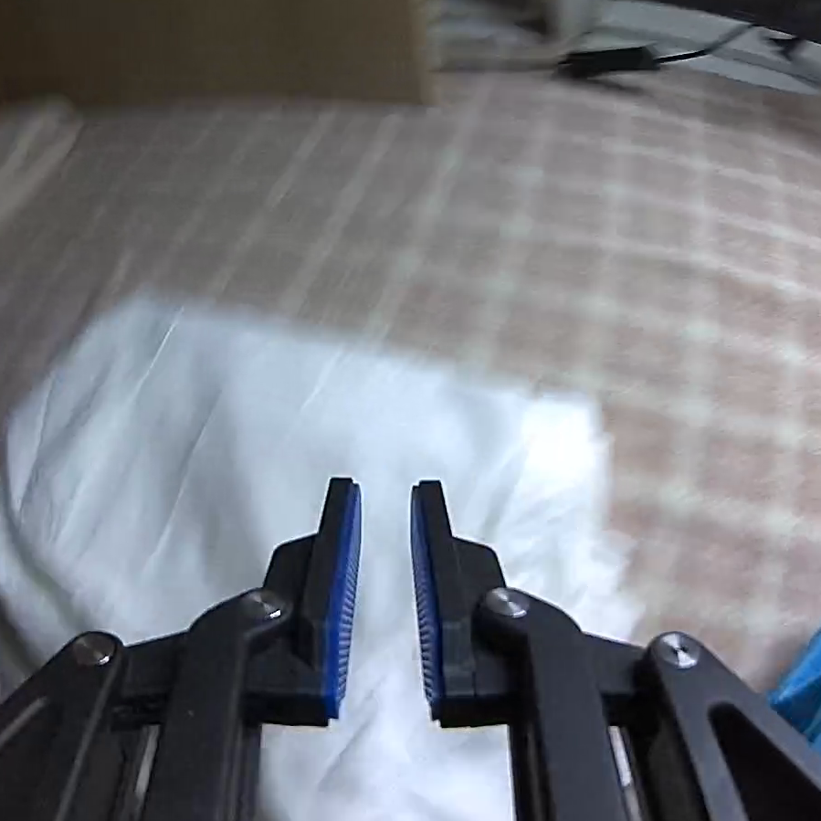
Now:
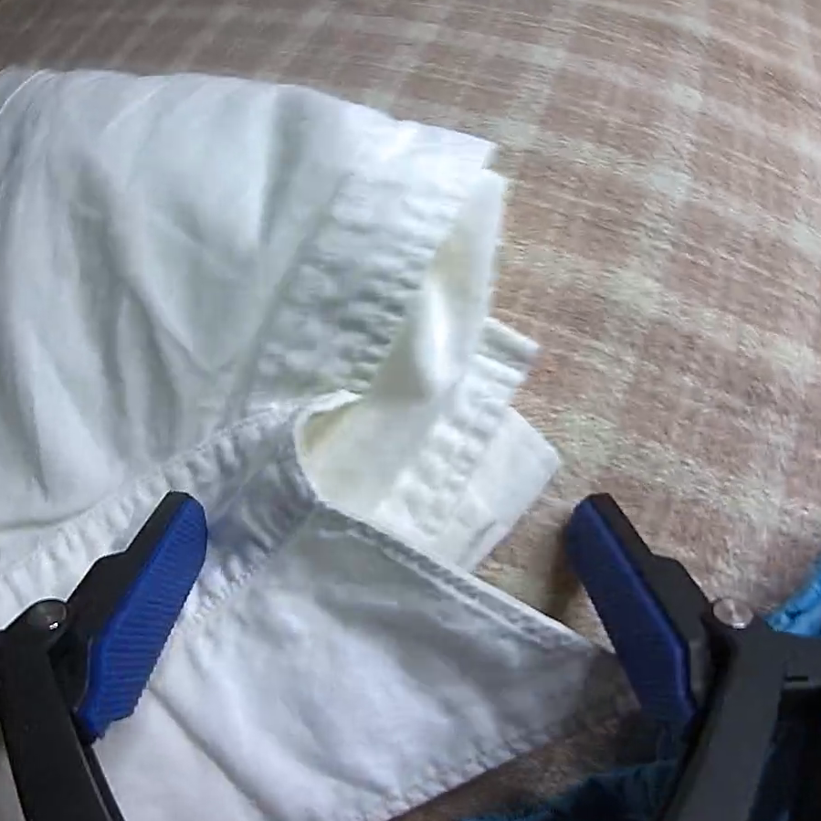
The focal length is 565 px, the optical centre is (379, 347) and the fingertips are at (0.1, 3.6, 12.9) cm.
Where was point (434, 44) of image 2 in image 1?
[512, 299]
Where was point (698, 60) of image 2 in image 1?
[707, 295]
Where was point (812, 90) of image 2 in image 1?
[792, 302]
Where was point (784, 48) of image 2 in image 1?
[771, 264]
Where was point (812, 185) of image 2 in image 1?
[792, 388]
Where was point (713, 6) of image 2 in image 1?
[716, 233]
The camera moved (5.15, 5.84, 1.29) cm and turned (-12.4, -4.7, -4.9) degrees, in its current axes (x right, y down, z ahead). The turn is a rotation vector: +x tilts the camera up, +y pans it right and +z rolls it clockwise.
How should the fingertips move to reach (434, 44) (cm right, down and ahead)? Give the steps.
In image 1: (512, 299)
Lens distortion: too large to triangulate
Estimated depth ≈ 20.5 cm
Right of the camera ≈ 2.2 cm
Down from the camera ≈ -12.3 cm
Offset = (right, down, depth) − fingertips = (2.2, -12.3, 20.5) − (0.1, 3.6, 12.9) = (2.1, -15.9, 7.6) cm
Would closing now pinch that exact spot? no
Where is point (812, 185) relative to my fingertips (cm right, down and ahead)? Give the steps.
In image 1: (792, 388)
Lens distortion: too large to triangulate
Estimated depth ≈ 14.7 cm
Right of the camera ≈ 15.0 cm
Down from the camera ≈ -5.6 cm
Offset = (right, down, depth) − fingertips = (15.0, -5.6, 14.7) − (0.1, 3.6, 12.9) = (14.9, -9.2, 1.8) cm
Would closing now pinch that exact spot? no
